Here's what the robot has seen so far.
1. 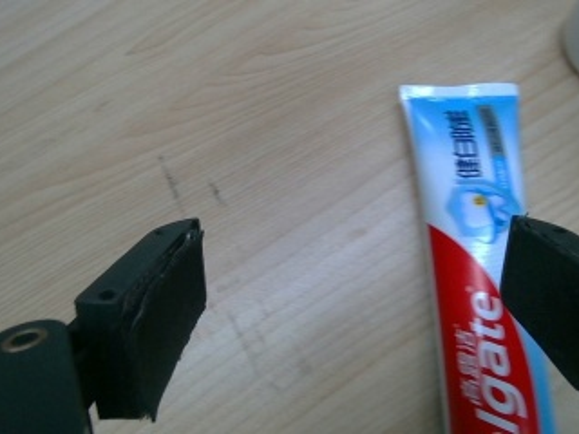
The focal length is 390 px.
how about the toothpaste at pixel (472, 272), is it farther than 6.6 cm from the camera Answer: Yep
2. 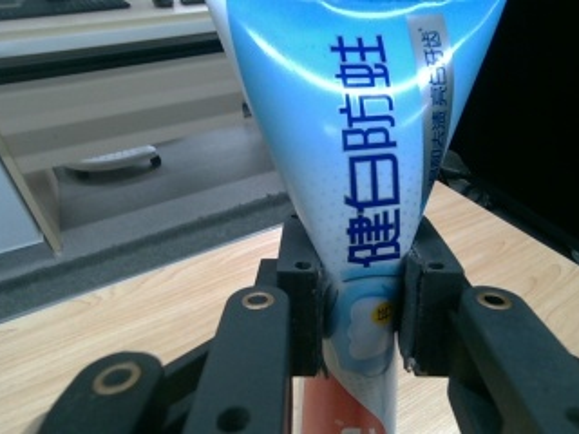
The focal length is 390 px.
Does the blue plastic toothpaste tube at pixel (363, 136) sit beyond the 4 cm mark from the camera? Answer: Yep
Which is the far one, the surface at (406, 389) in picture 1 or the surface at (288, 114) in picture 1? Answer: The surface at (288, 114) in picture 1
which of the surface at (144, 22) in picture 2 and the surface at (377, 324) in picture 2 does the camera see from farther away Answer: The surface at (144, 22) in picture 2
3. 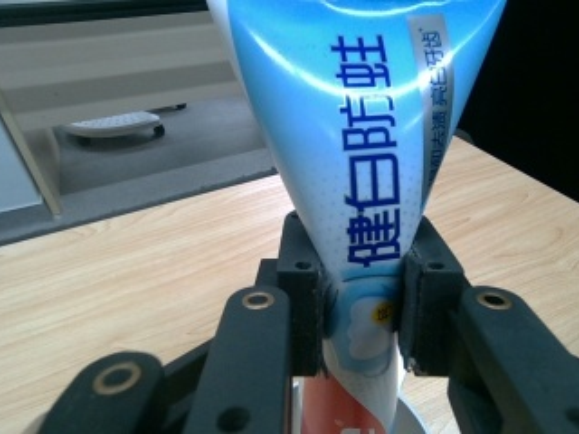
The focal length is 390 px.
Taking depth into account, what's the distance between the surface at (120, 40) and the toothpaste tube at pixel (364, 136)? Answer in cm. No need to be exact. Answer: 143 cm
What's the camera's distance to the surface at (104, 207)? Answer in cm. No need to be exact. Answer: 153 cm
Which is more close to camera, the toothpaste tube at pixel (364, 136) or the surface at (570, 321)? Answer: The toothpaste tube at pixel (364, 136)
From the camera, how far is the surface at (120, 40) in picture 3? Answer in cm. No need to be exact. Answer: 128 cm
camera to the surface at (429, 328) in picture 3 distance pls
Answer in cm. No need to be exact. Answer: 8 cm
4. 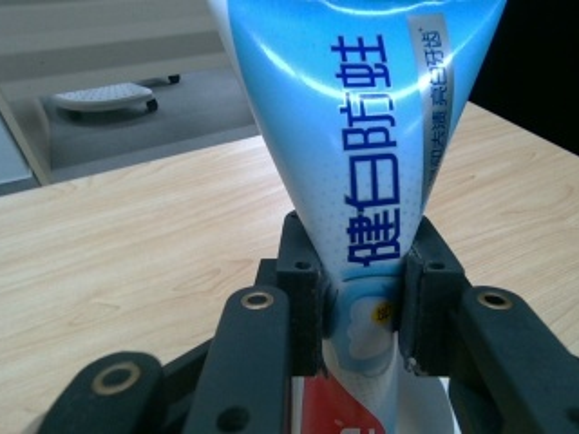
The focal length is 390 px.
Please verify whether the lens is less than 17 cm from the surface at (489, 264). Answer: Nope
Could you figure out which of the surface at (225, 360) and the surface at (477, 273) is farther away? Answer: The surface at (477, 273)
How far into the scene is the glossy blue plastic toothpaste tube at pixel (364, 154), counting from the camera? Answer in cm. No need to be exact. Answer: 8 cm
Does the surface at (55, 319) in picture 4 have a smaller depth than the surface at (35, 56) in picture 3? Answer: Yep
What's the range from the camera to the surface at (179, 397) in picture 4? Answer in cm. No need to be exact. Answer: 7 cm
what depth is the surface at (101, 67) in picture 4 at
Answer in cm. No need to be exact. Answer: 132 cm
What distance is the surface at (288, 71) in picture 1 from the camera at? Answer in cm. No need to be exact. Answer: 23 cm
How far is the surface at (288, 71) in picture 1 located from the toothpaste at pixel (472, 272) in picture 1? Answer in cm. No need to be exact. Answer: 15 cm
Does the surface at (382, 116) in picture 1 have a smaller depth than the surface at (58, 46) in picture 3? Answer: Yep
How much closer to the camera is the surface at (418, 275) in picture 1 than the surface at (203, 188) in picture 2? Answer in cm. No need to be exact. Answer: 164 cm
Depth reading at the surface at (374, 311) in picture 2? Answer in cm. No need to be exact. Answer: 9 cm
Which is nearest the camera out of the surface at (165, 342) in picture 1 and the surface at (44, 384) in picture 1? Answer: The surface at (44, 384) in picture 1
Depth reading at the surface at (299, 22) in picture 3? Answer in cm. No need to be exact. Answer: 7 cm
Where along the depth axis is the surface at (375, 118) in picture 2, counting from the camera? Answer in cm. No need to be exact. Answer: 7 cm
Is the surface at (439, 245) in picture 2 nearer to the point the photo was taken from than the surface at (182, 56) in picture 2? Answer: Yep
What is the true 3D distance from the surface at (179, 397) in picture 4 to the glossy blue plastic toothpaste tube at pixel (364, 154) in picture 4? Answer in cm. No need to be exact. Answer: 5 cm
